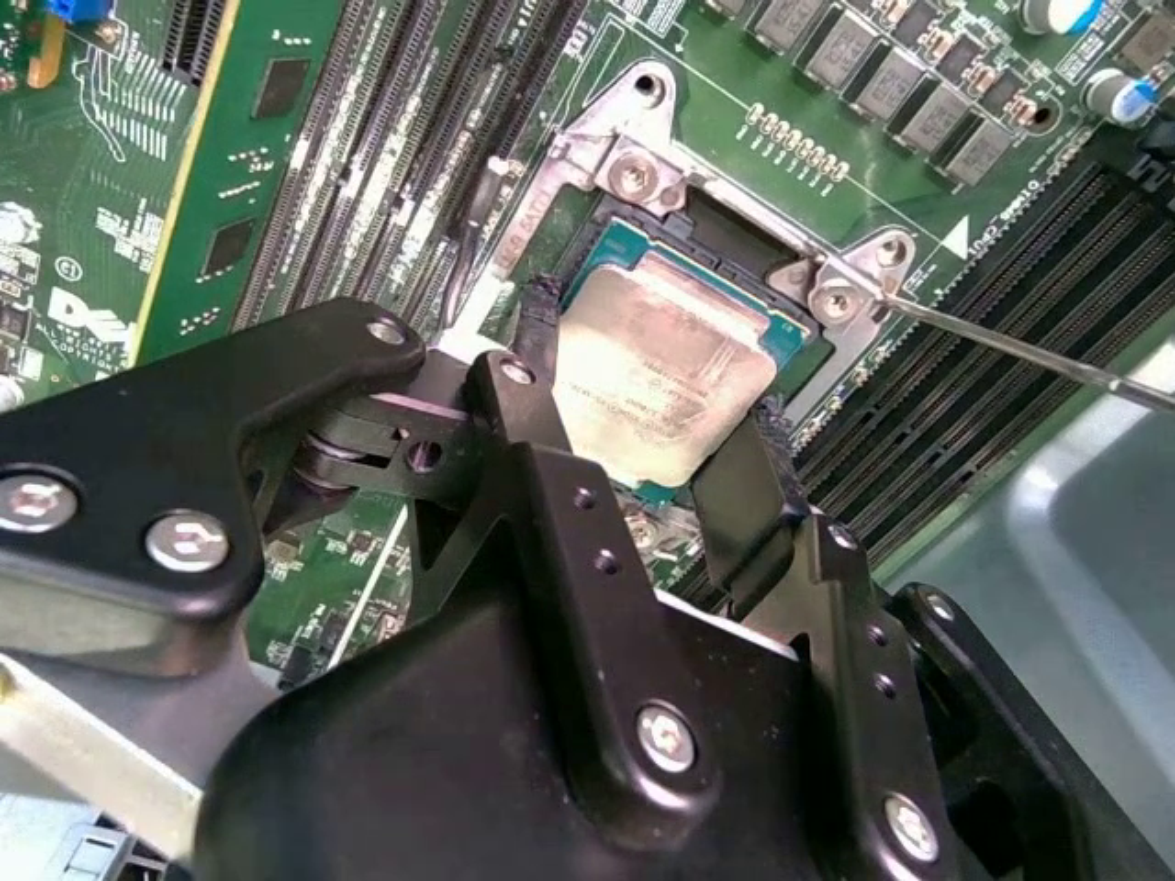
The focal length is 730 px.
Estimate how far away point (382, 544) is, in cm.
18.7
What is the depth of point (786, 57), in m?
0.121
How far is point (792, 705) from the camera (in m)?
0.084
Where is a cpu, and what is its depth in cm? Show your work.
Location: (672, 360)
Endpoints: (560, 314), (741, 418)
Size in pixels = √((741 - 560)² + (418 - 314)²) = 209 px
Real size ≈ 4.3 cm
Depth = focal length × real size / size in pixels = 730 × 4.3 / 209 = 15.0 cm
